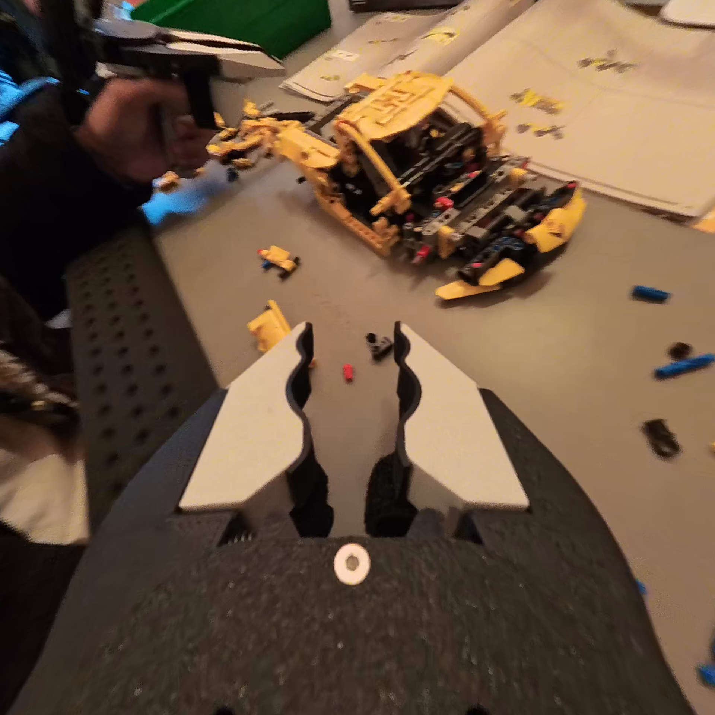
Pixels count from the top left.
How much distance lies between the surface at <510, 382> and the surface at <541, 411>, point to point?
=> Approximately 0.8in.
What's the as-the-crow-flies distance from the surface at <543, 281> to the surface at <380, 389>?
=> Approximately 4.9in.
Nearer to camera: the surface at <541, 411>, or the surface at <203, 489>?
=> The surface at <203, 489>.
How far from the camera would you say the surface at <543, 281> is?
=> Approximately 7.4in.
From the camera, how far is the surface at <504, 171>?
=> Approximately 8.0in.
